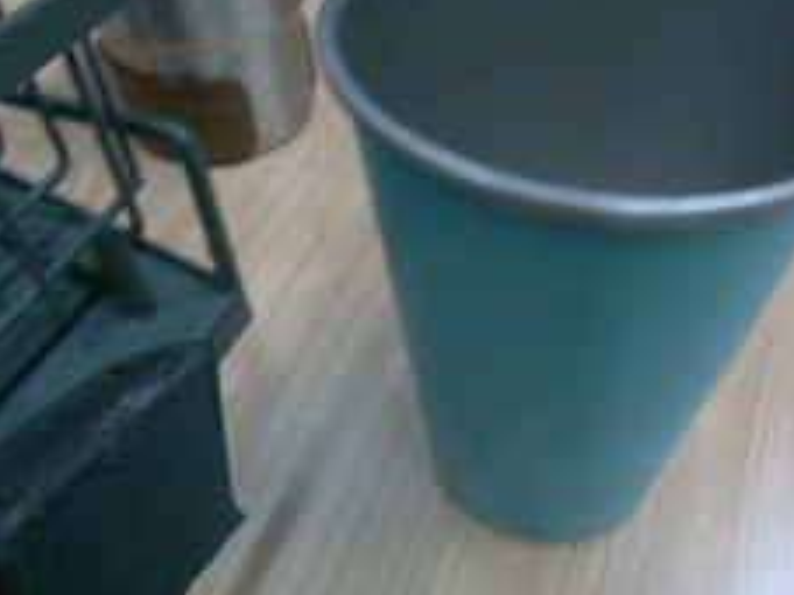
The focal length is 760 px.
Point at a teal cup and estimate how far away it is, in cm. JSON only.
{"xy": [624, 89], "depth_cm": 15.9}
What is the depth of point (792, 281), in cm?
24.0
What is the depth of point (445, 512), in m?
0.183
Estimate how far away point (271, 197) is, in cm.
25.2
